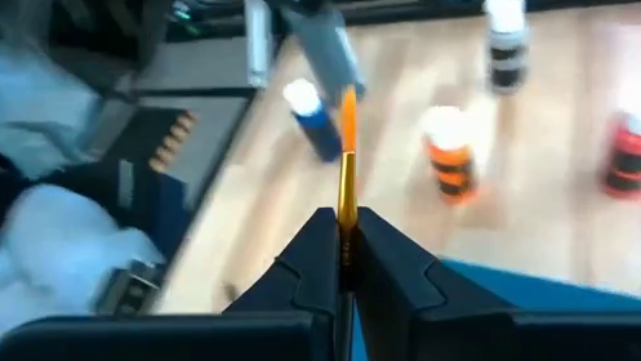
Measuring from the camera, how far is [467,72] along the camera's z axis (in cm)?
45.9

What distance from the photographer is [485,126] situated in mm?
415

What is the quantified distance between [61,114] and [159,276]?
0.644m

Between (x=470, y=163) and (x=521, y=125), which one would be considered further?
(x=521, y=125)

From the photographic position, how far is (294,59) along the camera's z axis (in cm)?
58.1

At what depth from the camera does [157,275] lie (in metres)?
0.444

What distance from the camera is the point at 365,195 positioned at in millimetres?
421

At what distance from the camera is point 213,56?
65.7 centimetres

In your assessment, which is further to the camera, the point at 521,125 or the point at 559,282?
the point at 521,125

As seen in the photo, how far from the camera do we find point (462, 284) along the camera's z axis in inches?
2.66

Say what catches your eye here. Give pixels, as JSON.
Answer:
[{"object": "brush", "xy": [347, 168]}]

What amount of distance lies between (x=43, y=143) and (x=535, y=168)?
0.955 m

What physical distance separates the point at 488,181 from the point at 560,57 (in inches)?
6.50

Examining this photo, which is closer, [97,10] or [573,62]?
[97,10]

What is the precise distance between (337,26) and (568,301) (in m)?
0.309

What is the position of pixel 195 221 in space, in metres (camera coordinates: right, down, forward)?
(-0.143, 0.046, 0.480)

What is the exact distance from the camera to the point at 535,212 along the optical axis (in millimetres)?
353

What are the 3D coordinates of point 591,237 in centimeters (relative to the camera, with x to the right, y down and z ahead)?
(20.9, 4.4, 32.8)
